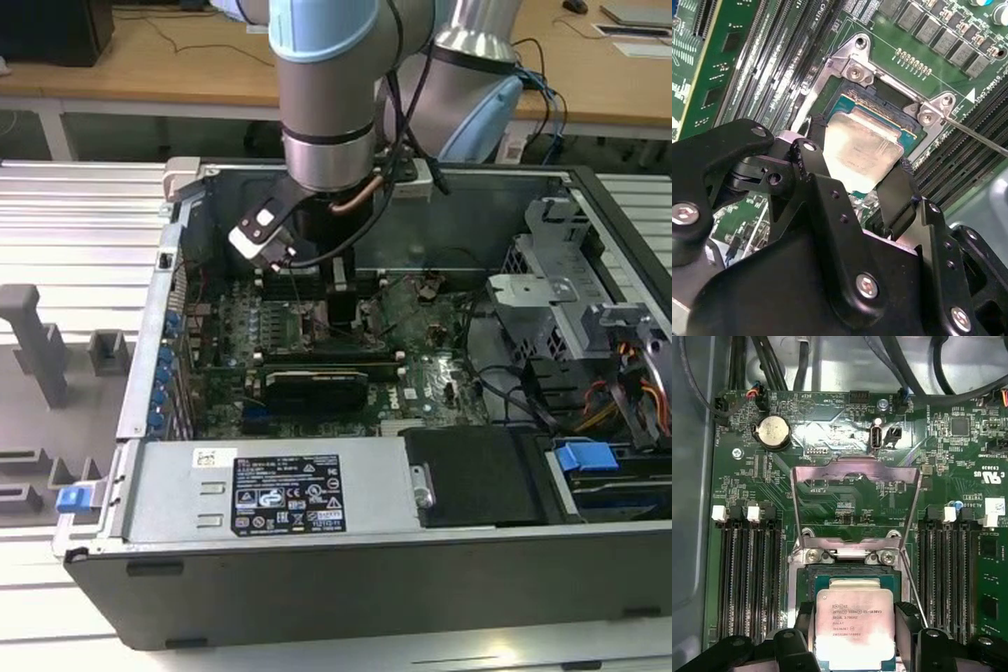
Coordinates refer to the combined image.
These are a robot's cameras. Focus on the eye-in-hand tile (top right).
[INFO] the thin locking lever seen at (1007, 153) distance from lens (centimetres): 11.0
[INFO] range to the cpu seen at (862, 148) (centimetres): 14.9
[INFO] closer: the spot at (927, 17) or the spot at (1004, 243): spot at (927, 17)
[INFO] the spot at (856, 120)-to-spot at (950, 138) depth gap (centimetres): 2.6
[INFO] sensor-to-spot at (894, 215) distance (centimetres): 13.2
